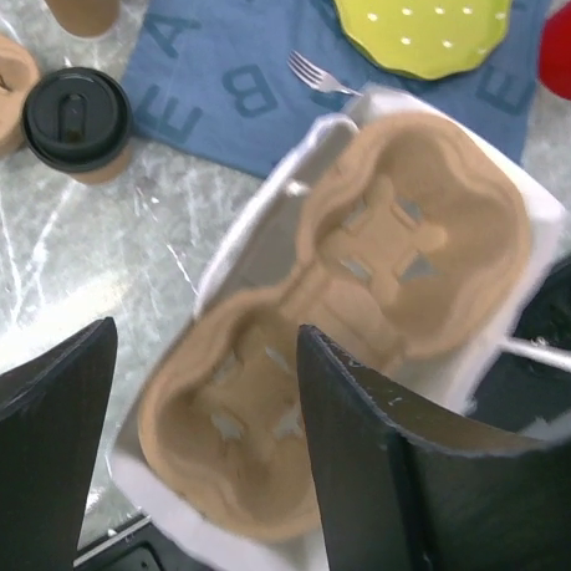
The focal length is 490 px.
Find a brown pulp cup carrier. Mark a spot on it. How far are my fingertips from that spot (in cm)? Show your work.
Where the fingertips would meet: pixel (205, 333), depth ≈ 14.9 cm
Brown pulp cup carrier: pixel (413, 235), depth ≈ 27.3 cm
Forward = object depth − fingertip depth = 27.3 − 14.9 = 12.4 cm
Right of the fingertips ≈ 11.2 cm
Down from the fingertips ≈ -4.0 cm
Straight-line distance = √(forward² + right² + down²) = √(12.4² + 11.2² + (-4.0)²) = 17.2 cm
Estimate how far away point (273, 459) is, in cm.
25.6
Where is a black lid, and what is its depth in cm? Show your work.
Location: (75, 113)
Edges: (23, 120), (131, 120)
Apparent size = 131 − 23 = 108 px
Physical size ≈ 8.5 cm
Distance from the camera = focal length × physical size / apparent size = 490 × 8.5 / 108 = 38.6 cm
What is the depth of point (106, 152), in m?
0.391
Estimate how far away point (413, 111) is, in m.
0.229
